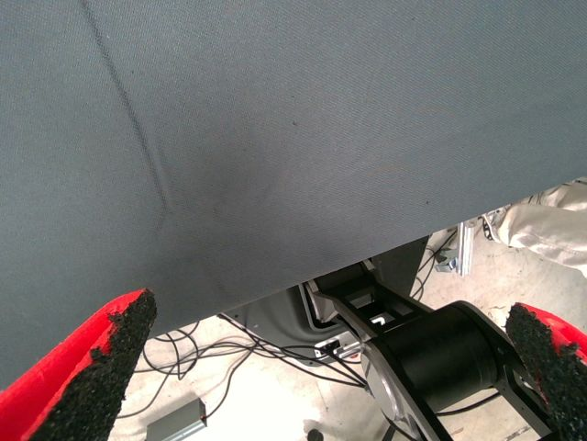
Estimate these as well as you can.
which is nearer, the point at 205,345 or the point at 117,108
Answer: Looks like the point at 117,108.
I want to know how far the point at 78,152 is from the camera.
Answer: Maybe 149 millimetres.
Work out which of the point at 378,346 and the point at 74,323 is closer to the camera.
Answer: It's the point at 74,323.
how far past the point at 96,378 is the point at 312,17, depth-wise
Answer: My estimate is 88 millimetres.
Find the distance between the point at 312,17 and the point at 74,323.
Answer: Approximately 183 millimetres.
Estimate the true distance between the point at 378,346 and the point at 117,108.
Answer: Approximately 445 millimetres.
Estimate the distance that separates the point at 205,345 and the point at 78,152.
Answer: Best guess: 1116 millimetres.
